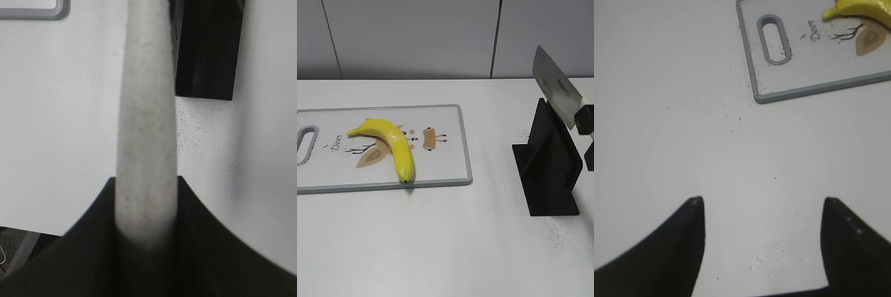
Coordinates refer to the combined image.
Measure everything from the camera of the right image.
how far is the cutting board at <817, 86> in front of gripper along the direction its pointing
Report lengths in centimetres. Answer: 31.7 cm
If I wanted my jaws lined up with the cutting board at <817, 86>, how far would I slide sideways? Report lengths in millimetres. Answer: Right: 79 mm
